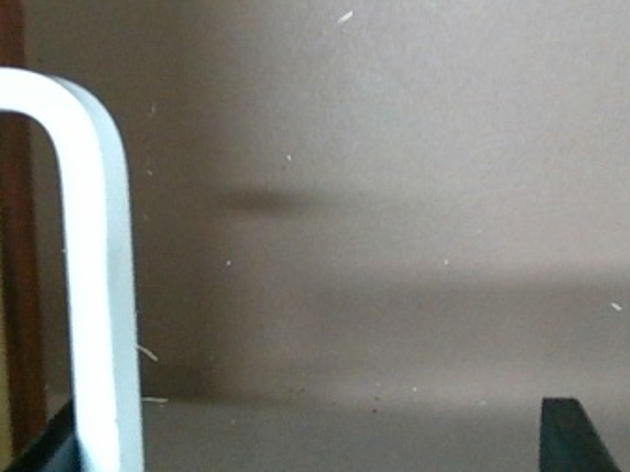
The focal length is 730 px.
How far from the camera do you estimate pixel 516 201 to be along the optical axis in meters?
0.260

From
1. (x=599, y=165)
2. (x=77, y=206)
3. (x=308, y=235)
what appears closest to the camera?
(x=77, y=206)

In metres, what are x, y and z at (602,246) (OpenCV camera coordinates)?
(0.104, 0.004, 0.256)

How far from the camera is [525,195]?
259 millimetres

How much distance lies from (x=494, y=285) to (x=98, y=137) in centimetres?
17.8

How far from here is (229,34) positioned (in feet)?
0.891

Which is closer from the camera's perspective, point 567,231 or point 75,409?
point 75,409

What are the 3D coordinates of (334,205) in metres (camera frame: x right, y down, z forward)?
(0.008, -0.012, 0.273)

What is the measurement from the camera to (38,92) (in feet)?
0.414

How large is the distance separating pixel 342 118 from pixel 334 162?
0.016m

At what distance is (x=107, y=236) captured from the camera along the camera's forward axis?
127 mm

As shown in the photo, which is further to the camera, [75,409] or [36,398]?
[36,398]

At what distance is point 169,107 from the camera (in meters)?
0.280

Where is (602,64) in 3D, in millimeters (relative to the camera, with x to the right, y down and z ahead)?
(102, -61, 247)

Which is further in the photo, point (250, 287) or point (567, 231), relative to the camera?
point (250, 287)

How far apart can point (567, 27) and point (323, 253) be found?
0.122 meters

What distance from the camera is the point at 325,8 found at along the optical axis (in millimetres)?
263

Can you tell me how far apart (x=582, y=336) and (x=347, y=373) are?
0.088m

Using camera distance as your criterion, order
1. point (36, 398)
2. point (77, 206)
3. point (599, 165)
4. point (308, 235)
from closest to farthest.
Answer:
1. point (77, 206)
2. point (36, 398)
3. point (599, 165)
4. point (308, 235)

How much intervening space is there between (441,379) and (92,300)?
6.86 inches

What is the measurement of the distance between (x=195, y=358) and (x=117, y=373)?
0.527ft

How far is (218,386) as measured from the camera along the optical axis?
0.293 meters

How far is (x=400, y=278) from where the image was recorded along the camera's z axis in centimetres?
27.3
